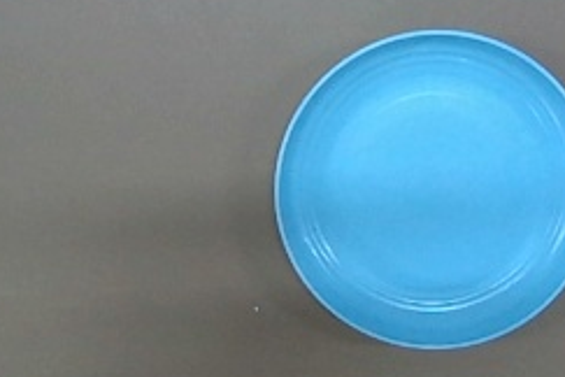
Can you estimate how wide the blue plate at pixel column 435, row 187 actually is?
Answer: 19.6cm.
